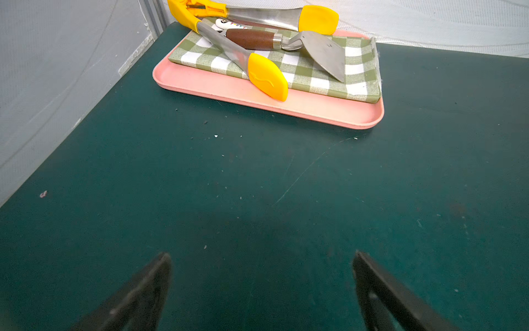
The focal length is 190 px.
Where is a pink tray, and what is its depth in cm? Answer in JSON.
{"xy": [339, 112], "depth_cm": 22.5}
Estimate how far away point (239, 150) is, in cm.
19.9
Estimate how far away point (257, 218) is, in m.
0.161
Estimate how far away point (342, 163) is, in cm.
19.2
